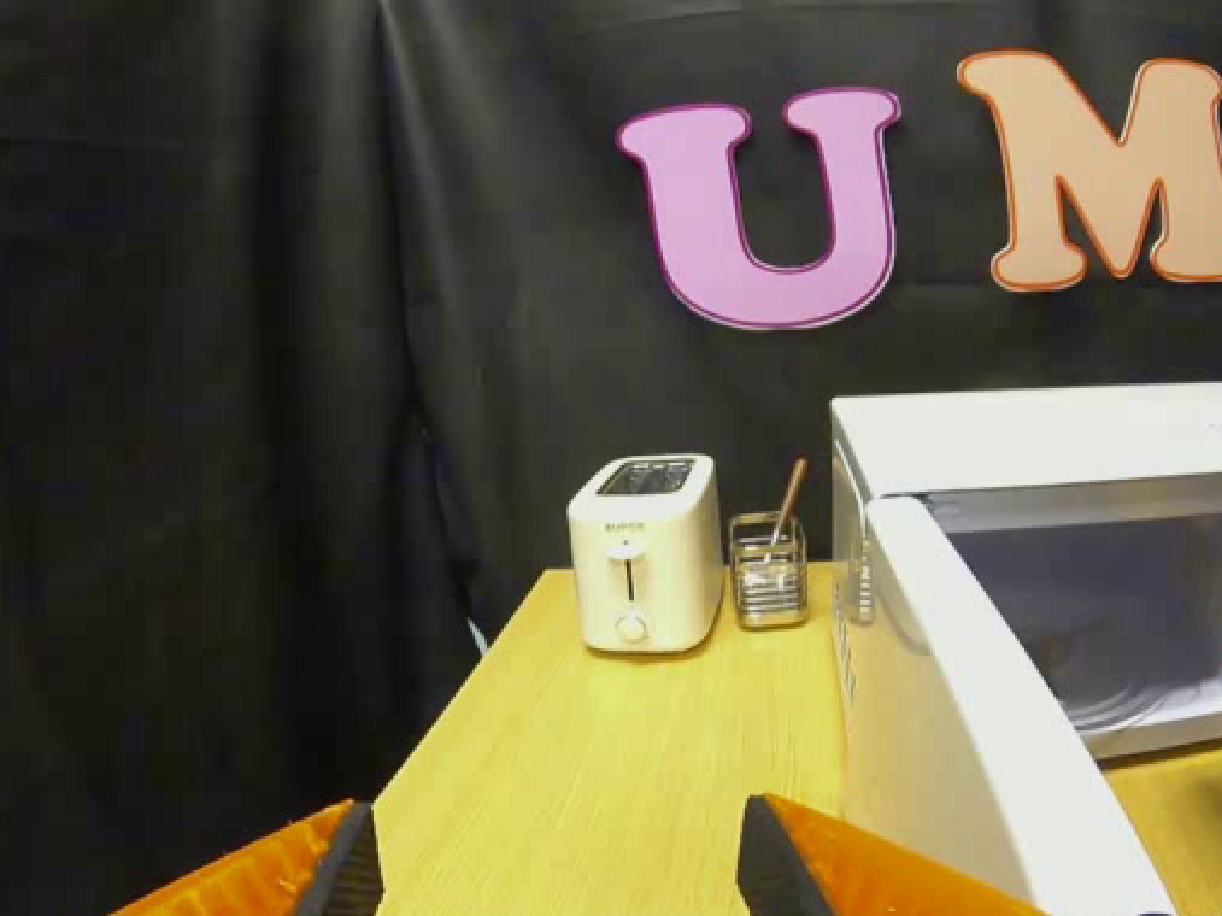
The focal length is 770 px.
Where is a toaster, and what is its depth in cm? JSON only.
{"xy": [651, 502], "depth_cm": 66.5}
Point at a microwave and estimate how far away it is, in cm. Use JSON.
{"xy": [1068, 519], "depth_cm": 35.0}
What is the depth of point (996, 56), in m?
0.64
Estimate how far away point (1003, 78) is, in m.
0.64
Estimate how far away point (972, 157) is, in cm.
69.5
